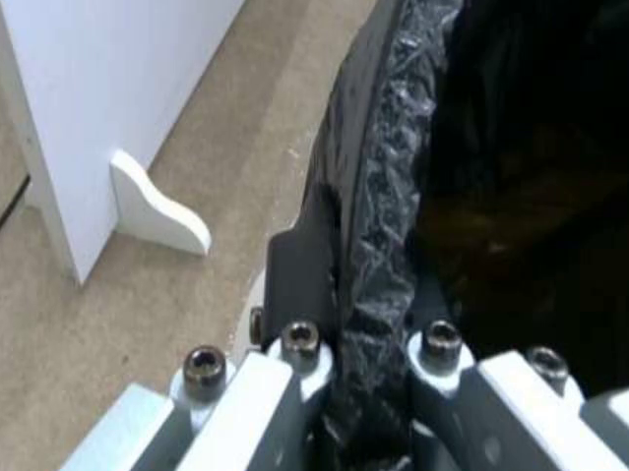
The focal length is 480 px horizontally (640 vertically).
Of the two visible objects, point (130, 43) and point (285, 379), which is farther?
point (130, 43)

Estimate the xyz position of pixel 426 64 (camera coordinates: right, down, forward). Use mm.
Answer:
(25, -29, 108)

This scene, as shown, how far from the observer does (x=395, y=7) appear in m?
0.11

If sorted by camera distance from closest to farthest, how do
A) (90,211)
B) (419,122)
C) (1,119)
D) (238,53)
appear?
(419,122) < (90,211) < (1,119) < (238,53)

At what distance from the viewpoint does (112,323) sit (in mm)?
637

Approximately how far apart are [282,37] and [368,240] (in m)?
1.02

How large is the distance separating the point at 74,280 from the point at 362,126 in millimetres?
627

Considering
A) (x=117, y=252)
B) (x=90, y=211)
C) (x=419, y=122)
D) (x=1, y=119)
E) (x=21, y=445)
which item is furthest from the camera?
(x=1, y=119)

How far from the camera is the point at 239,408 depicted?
0.08m

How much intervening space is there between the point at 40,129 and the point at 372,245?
508 millimetres

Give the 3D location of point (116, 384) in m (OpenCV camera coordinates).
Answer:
(-0.247, 0.140, 0.593)

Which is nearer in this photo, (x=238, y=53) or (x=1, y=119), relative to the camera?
(x=1, y=119)

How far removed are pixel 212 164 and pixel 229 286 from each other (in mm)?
202

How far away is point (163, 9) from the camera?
72.7 cm

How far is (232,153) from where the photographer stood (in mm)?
840

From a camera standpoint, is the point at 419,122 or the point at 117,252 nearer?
the point at 419,122

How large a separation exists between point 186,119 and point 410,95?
0.82m

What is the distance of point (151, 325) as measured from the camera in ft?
2.11

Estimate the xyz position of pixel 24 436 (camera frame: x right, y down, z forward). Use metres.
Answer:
(-0.339, 0.176, 0.547)

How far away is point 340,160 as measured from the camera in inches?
4.80

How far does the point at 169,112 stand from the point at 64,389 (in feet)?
1.25

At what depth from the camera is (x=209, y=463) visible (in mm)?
69

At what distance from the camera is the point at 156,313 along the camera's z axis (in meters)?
0.65
